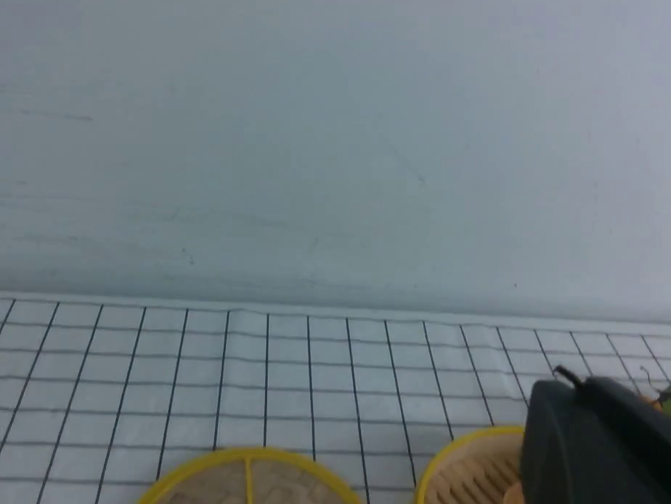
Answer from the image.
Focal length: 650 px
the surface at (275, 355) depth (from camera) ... 63.3cm
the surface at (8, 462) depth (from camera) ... 49.2cm
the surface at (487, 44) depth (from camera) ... 58.3cm
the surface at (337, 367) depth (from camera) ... 62.9cm
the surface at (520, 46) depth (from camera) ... 58.6cm
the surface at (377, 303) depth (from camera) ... 74.2cm
